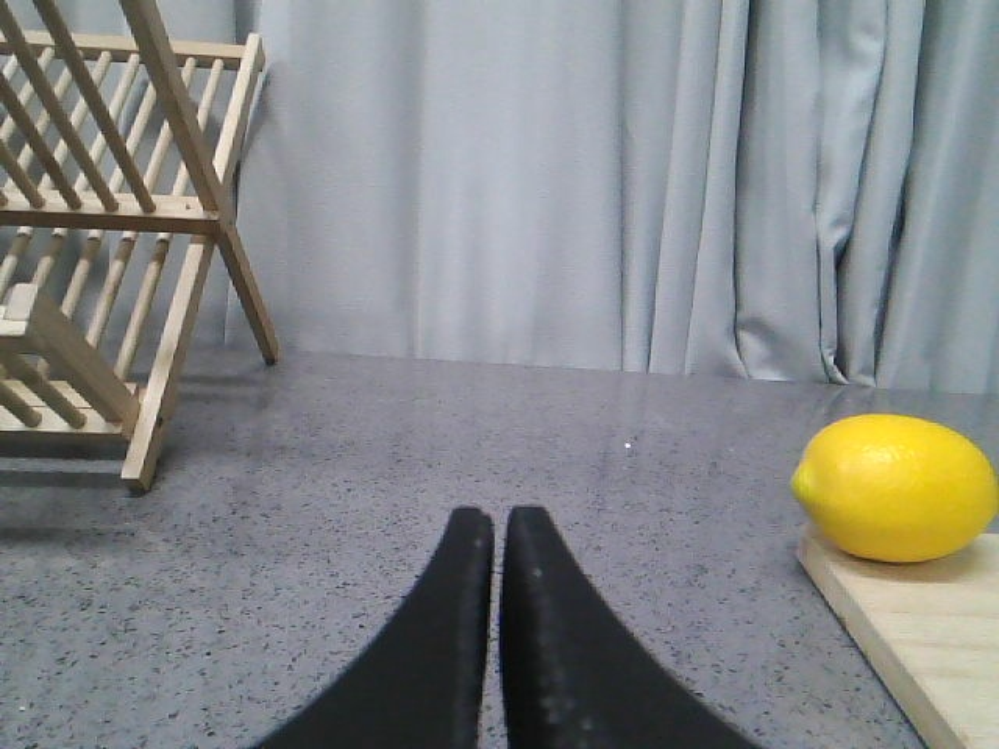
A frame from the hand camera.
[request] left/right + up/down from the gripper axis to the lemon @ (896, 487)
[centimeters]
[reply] 16.6 centimetres right, then 9.6 centimetres down
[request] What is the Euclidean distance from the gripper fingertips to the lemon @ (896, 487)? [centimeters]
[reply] 26.2 centimetres
